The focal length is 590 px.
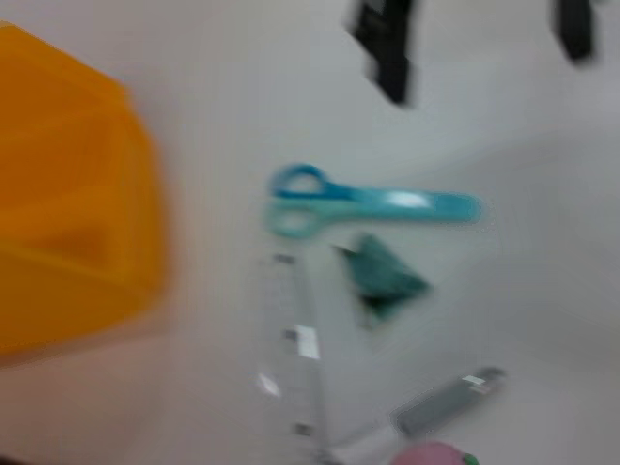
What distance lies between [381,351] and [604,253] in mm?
121

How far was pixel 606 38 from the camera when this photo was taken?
36.3 cm

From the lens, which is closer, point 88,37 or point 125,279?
point 125,279

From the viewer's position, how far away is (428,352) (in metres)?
0.293

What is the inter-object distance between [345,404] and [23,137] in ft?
0.827

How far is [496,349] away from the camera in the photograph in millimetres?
285

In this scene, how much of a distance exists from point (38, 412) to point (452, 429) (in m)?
0.228

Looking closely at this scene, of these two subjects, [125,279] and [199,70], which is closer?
[125,279]

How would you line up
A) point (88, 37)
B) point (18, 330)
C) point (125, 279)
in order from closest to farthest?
point (125, 279)
point (18, 330)
point (88, 37)

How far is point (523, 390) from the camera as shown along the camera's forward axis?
0.273 meters

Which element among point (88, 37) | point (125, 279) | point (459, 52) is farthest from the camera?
point (88, 37)

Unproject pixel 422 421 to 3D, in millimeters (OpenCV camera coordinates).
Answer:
(54, 85, 269)

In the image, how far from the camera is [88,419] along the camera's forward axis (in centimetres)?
32.6

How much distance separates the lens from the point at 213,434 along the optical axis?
0.302 meters

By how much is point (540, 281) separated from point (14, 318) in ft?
0.895

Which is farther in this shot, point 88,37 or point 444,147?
point 88,37

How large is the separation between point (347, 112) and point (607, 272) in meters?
0.184

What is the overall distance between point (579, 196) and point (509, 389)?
0.113 meters

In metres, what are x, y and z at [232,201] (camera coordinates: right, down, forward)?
(-0.045, -0.021, 0.376)

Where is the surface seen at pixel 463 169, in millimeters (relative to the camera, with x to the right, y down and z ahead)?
(92, -38, 342)

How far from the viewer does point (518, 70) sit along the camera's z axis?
1.208 feet

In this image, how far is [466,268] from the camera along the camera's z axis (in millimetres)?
310

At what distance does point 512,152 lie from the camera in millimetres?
339
